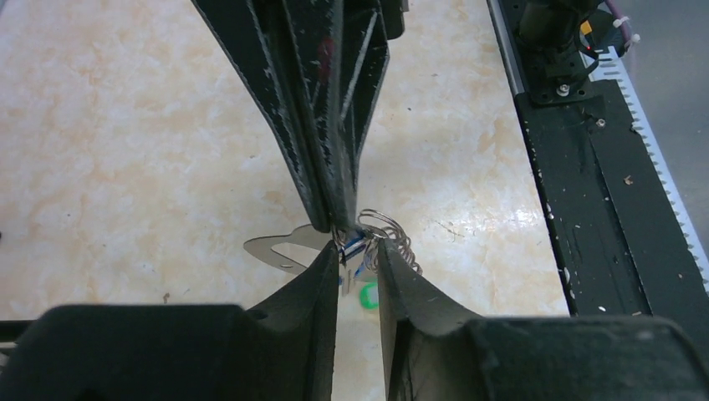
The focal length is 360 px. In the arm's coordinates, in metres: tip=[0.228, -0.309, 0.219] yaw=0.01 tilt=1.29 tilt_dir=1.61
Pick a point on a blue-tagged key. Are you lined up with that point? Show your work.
Blue-tagged key: at (354, 243)
Spot straight below the gripper: (360, 247)
Error right in the picture ≈ -0.001 m
Error up in the picture ≈ -0.001 m
Picture right, in the arm's axes = (cos(yaw), sin(yaw)) = (cos(0.01), sin(0.01)) = (1.000, 0.010)
Picture up, in the arm's axes = (-sin(yaw), cos(yaw)) = (-0.010, 1.000)
Move = error right * picture right + error up * picture up = -0.001 * (1.000, 0.010) + (-0.001) * (-0.010, 1.000) = (-0.001, -0.001) m
Goal = tip + move = (0.228, -0.309) + (-0.001, -0.001) = (0.227, -0.310) m
Length of the move = sqrt((-0.001)^2 + (-0.001)^2) = 0.001 m
Lined up (within 0.02 m)? 0.001 < 0.02, so yes
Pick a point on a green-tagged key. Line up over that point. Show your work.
Green-tagged key: at (368, 295)
Spot straight below the gripper: (360, 247)
Error right in the picture ≈ -0.017 m (as if seen from straight overhead; perspective puts the point's pixel right of the landing spot)
Error up in the picture ≈ 0.013 m (as if seen from straight overhead; perspective puts the point's pixel below the landing spot)
Picture right, in the arm's axes = (cos(yaw), sin(yaw)) = (cos(0.01), sin(0.01)) = (1.000, 0.010)
Picture up, in the arm's axes = (-sin(yaw), cos(yaw)) = (-0.010, 1.000)
Move = error right * picture right + error up * picture up = -0.017 * (1.000, 0.010) + 0.013 * (-0.010, 1.000) = (-0.017, 0.013) m
Goal = tip + move = (0.228, -0.309) + (-0.017, 0.013) = (0.211, -0.296) m
Length of the move = sqrt((-0.017)^2 + 0.013^2) = 0.021 m
Already lined up (within 0.02 m)? 0.021 >= 0.02, so no
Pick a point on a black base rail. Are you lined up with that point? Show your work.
Black base rail: at (585, 167)
Spot straight below the gripper: (360, 247)
Error right in the picture ≈ 0.210 m
Error up in the picture ≈ 0.140 m
Picture right, in the arm's axes = (cos(yaw), sin(yaw)) = (cos(0.01), sin(0.01)) = (1.000, 0.010)
Picture up, in the arm's axes = (-sin(yaw), cos(yaw)) = (-0.010, 1.000)
Move = error right * picture right + error up * picture up = 0.210 * (1.000, 0.010) + 0.140 * (-0.010, 1.000) = (0.209, 0.142) m
Goal = tip + move = (0.228, -0.309) + (0.209, 0.142) = (0.437, -0.167) m
Length of the move = sqrt(0.209^2 + 0.142^2) = 0.253 m
Lined up (within 0.02 m)? 0.253 >= 0.02, so no
